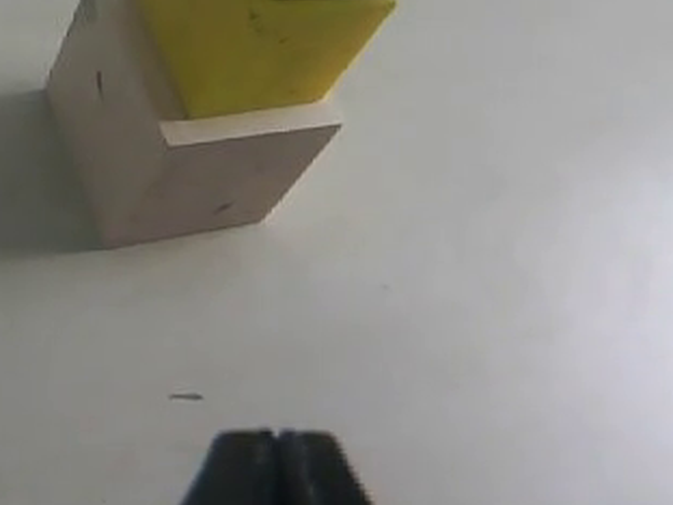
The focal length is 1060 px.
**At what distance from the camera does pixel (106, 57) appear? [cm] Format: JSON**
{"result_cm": 39.3}

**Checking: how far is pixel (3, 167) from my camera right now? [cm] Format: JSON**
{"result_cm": 42.2}

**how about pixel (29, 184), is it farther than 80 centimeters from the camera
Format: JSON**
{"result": false}

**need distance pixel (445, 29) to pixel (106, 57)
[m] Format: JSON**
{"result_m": 0.254}

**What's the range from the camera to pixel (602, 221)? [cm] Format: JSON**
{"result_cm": 57.5}

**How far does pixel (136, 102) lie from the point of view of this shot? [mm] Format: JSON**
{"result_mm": 379}

